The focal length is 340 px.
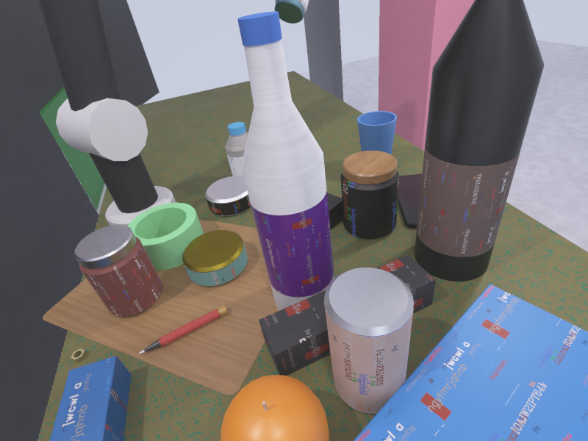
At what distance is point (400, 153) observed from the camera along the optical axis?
0.685 metres

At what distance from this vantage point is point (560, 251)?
427 mm

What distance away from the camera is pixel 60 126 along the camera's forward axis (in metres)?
0.502

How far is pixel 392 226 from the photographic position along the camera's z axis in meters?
0.487

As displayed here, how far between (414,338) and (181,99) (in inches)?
45.57

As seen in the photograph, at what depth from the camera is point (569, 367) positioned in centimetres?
28.1

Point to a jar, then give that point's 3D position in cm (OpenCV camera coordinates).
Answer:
(119, 270), at (-19.8, 5.6, 39.0)

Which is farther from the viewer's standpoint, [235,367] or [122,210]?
[122,210]

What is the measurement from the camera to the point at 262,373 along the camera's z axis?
1.149ft

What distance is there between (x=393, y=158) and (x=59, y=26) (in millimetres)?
453

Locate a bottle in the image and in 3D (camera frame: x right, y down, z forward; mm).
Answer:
[284, 173], at (-8, -39, 284)

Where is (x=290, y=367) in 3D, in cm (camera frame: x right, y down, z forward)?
(-0.3, 14.5, 33.9)

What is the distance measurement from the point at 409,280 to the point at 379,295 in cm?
12.7

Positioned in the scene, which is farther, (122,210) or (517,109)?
(122,210)

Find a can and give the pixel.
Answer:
(214, 258)

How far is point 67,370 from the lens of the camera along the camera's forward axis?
15.09 inches

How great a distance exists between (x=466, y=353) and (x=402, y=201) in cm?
28.2

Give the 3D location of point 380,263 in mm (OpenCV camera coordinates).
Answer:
(113, 56, 451)

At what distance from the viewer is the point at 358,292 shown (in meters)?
0.261

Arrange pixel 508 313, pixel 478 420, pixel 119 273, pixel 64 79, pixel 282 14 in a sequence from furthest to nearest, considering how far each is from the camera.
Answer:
pixel 282 14
pixel 64 79
pixel 119 273
pixel 508 313
pixel 478 420
